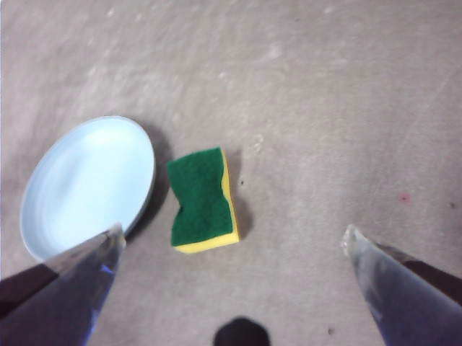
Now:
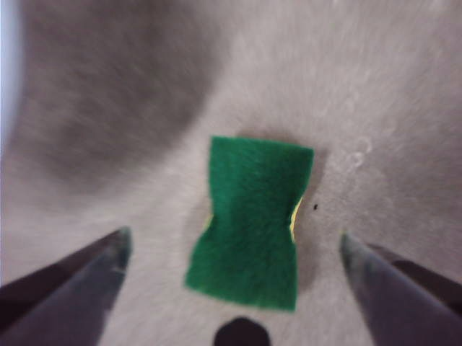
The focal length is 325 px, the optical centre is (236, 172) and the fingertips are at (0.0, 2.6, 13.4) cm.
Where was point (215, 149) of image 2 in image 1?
[170, 169]
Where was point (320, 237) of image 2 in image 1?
[249, 197]
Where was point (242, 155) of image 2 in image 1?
[183, 165]
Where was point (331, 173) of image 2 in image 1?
[245, 161]
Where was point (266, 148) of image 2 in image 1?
[194, 156]
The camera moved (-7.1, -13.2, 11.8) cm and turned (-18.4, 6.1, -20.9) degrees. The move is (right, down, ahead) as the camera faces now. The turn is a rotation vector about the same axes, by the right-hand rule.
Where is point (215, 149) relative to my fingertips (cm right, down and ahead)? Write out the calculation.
Match in image 1: (170, 169)
Lens distortion: small
Corrected for the turn = (170, 169) rotated by (18.4, -6.1, 20.9) degrees = (154, 28)
Disparity in y = 28 − 149 = -121 px
Pixels from centre = 28 − 172 = -144 px
Depth = (focal length × move down − pixels from centre × move ahead) / disparity = (325 × (-13.2) − (-144) × 11.8) / (-121) = (-4290 − (-1699.2)) / (-121) = -2590.8 / (-121) = 21.4 cm
Right of the camera = (x − centre x) × depth / focal length = (215 − 236) × 21.4 / 325 = -1.4 cm
Down from the camera = (y − centre y) × depth / focal length = (149 − 172) × 21.4 / 325 = -1.5 cm
From the fingertips = (right, down, depth) − fingertips = (-1.4, -1.5, 21.4) − (0.0, 2.6, 13.4) = (-1.4, -4.1, 8.0) cm
Would closing now pinch that exact spot? no
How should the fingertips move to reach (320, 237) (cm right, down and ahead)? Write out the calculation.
Match in image 1: (249, 197)
Lens distortion: small
Corrected for the turn = (249, 197) rotated by (18.4, -6.1, 20.9) degrees = (224, 90)
Disparity in y = 90 − 237 = -147 px
Pixels from centre = 90 − 172 = -82 px
Depth = (focal length × move down − pixels from centre × move ahead) / disparity = (325 × (-13.2) − (-82) × 11.8) / (-147) = (-4290 − (-967.6)) / (-147) = -3322.4 / (-147) = 22.6 cm
Right of the camera = (x − centre x) × depth / focal length = (320 − 236) × 22.6 / 325 = 5.8 cm
Down from the camera = (y − centre y) × depth / focal length = (237 − 172) × 22.6 / 325 = 4.5 cm
From the fingertips = (right, down, depth) − fingertips = (5.8, 4.5, 22.6) − (0.0, 2.6, 13.4) = (5.8, 1.9, 9.2) cm
Would closing now pinch that exact spot? no
